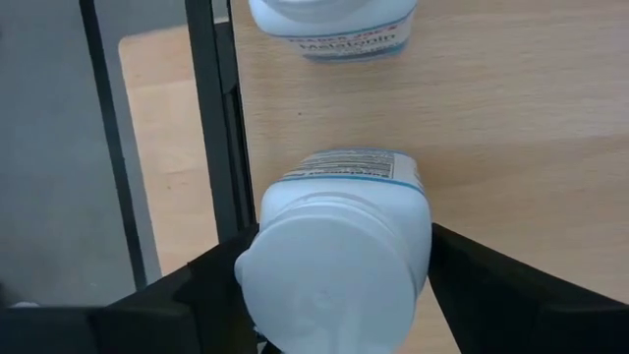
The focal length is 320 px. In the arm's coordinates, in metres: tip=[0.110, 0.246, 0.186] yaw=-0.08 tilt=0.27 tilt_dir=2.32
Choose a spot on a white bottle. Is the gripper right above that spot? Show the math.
White bottle: pixel (330, 269)
Where the gripper would land: (346, 235)
Gap right in the image ≈ 0.001 m
Gap up in the image ≈ 0.006 m, after correcting for the viewing angle (in raw pixels, the point is below the landing spot)
Image right, in the arm's axes = (cos(yaw), sin(yaw)) = (cos(-0.08), sin(-0.08)) = (0.997, -0.080)
Image up, in the arm's axes = (-sin(yaw), cos(yaw)) = (0.080, 0.997)
Move = gap right × image right + gap up × image up = 0.001 × (0.997, -0.080) + 0.006 × (0.080, 0.997) = (0.001, 0.006) m
Goal = tip + move = (0.110, 0.246) + (0.001, 0.006) = (0.111, 0.252) m
Length of the move = √(0.001² + 0.006²) = 0.006 m
Lined up (within 0.02 m)? 0.006 < 0.02, so yes
